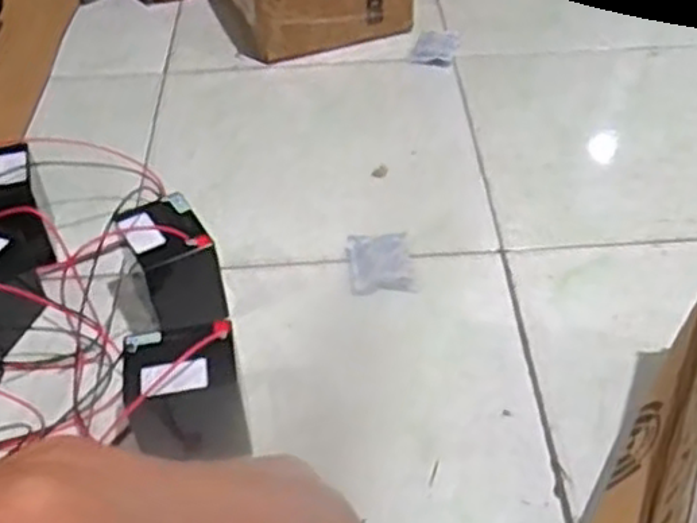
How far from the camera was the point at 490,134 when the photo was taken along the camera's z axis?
3.353ft

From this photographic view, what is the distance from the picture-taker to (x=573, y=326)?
2.641ft

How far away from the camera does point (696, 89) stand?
1.07 m

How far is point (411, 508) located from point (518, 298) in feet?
0.82

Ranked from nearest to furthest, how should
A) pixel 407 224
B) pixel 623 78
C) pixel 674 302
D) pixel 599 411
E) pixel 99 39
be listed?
pixel 599 411 → pixel 674 302 → pixel 407 224 → pixel 623 78 → pixel 99 39

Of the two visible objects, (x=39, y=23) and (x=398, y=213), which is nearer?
(x=398, y=213)

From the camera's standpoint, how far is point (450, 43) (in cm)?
114.7

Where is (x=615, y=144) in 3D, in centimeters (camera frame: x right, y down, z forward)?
(31.5, -13.7, 100.0)

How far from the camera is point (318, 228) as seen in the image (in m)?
0.93

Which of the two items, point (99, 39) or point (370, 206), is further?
point (99, 39)

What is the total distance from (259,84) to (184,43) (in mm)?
161

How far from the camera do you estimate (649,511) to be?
1.840 ft

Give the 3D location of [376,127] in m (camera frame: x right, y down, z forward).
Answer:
(0.035, -0.165, 1.053)

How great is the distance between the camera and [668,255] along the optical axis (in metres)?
0.87

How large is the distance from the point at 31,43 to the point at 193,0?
0.24 metres

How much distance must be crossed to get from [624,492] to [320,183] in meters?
0.51

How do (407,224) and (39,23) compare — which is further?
(39,23)

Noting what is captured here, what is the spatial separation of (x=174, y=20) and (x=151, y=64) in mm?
121

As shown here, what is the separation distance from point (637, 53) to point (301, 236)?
544 mm

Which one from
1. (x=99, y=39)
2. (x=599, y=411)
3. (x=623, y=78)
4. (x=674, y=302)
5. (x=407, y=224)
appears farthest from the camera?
(x=99, y=39)

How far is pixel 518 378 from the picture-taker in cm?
76.4

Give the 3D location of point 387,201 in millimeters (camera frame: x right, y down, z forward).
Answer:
(44, -67, 953)

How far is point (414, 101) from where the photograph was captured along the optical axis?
108.7cm
